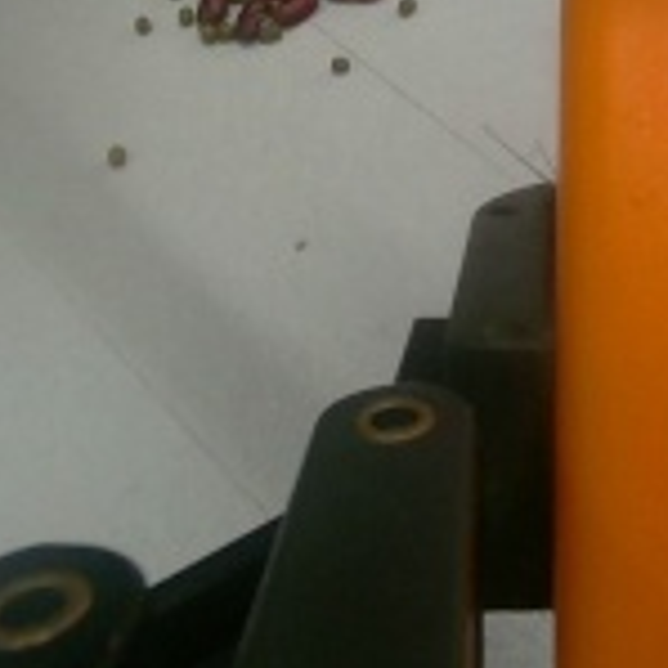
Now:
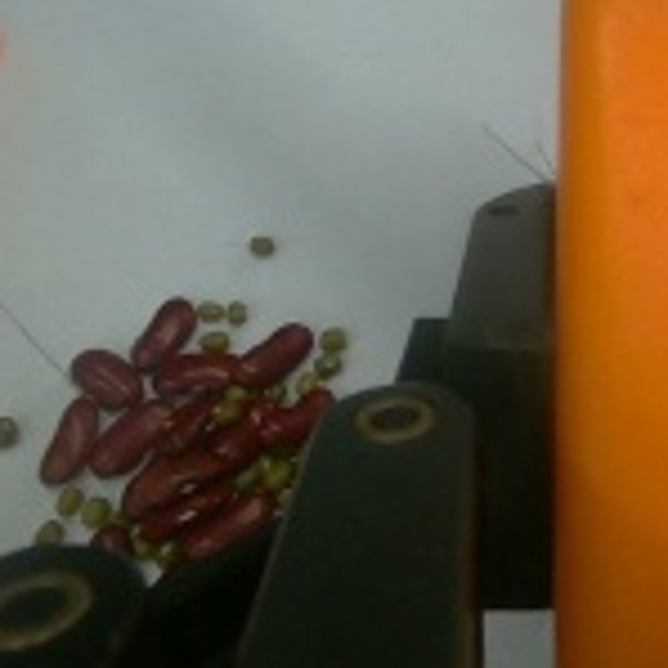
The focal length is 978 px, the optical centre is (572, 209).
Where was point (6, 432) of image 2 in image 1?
out of view
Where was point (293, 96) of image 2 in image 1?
out of view
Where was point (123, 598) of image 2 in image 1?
on the gripper
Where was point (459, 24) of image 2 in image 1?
out of view
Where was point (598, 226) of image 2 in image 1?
moved
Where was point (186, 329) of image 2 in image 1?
out of view
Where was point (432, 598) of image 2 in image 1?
on the gripper
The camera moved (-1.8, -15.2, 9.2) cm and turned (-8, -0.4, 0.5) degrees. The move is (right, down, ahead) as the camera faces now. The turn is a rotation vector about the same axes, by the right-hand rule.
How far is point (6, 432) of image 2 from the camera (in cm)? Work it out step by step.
Match in image 1: out of view, so can't triangulate
Depth by eye ≈ 17.3 cm
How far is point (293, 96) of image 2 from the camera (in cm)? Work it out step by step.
Match in image 1: out of view, so can't triangulate
Depth by eye ≈ 20.6 cm
